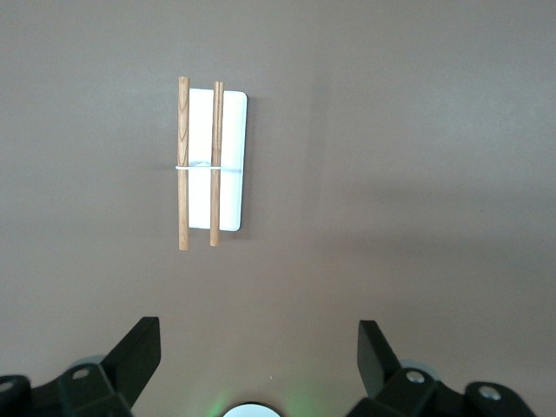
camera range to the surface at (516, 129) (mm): 561
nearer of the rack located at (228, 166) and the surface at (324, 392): rack located at (228, 166)
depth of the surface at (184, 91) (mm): 447
